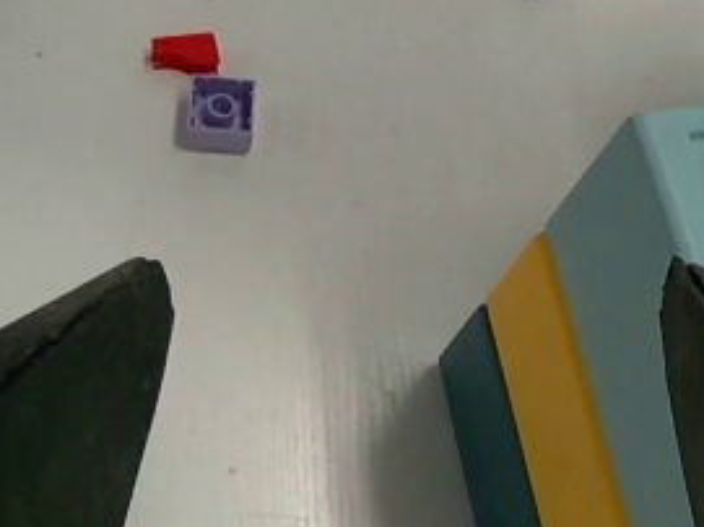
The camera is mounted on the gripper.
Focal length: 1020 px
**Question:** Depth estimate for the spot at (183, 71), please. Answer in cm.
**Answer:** roughly 52.9 cm

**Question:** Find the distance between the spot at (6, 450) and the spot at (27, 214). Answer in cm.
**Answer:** roughly 40.6 cm

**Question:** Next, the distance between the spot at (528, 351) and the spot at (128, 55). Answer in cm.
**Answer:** roughly 27.5 cm

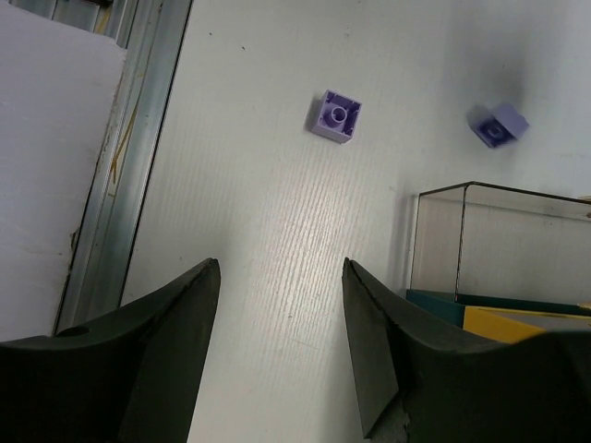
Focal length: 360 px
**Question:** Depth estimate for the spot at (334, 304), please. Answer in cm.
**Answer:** roughly 31.4 cm

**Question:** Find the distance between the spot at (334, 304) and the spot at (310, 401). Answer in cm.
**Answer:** roughly 8.6 cm

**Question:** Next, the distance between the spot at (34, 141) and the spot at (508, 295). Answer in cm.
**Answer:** roughly 42.8 cm

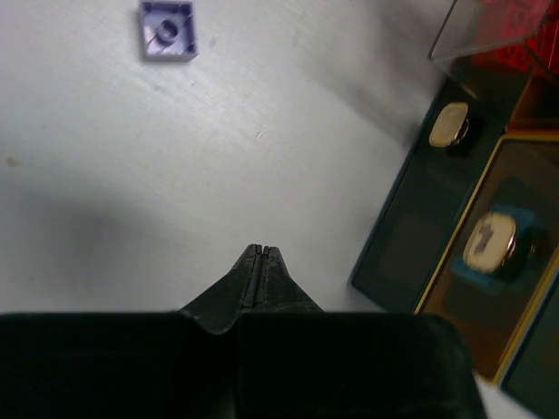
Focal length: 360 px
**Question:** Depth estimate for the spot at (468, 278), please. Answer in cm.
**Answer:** roughly 25.0 cm

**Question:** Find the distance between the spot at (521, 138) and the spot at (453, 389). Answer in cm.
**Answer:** roughly 28.3 cm

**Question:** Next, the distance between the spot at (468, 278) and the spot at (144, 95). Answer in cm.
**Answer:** roughly 25.8 cm

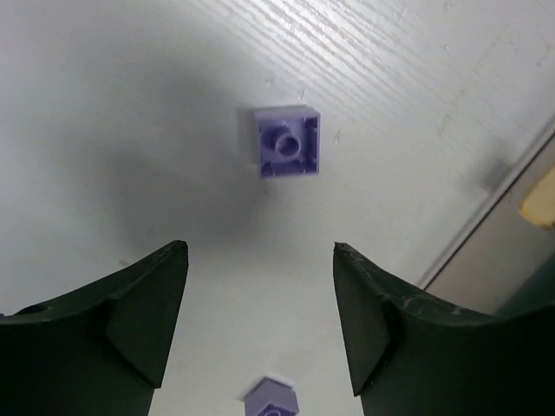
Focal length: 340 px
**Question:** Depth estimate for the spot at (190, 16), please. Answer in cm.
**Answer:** roughly 15.8 cm

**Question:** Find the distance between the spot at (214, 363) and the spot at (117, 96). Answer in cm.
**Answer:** roughly 20.6 cm

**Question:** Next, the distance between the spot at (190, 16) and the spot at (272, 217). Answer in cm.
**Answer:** roughly 11.7 cm

